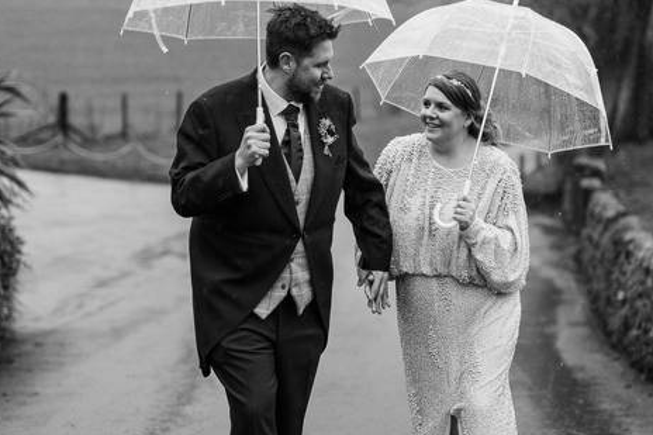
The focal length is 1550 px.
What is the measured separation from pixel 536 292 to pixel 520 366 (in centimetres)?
453

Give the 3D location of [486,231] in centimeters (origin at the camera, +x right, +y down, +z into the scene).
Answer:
(66, 6, 636)

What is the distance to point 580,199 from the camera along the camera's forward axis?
67.7 ft

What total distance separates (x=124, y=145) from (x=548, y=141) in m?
25.3

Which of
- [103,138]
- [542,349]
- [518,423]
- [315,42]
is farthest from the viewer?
[103,138]

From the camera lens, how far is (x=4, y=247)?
1257cm

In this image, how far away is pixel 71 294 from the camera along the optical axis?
15271mm

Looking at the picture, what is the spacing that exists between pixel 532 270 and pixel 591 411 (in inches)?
312

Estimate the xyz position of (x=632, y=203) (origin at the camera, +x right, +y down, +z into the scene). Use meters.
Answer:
(3.52, -0.16, 17.69)

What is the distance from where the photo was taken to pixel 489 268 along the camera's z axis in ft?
21.0

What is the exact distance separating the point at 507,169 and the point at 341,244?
1304cm

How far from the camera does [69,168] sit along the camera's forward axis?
28091mm

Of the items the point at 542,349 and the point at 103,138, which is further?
the point at 103,138

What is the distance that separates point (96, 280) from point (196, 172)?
10.4m

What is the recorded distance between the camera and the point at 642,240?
13.5m

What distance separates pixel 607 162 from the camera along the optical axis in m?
23.5

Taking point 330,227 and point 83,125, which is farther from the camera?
point 83,125

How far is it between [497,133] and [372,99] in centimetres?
3747

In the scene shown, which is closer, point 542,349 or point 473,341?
point 473,341

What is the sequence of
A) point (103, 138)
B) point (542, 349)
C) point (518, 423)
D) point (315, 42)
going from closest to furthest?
1. point (315, 42)
2. point (518, 423)
3. point (542, 349)
4. point (103, 138)

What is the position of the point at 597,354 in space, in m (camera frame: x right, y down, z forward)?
(2.26, 1.14, 12.85)

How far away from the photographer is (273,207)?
6163 mm

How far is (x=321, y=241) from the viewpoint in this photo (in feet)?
20.6
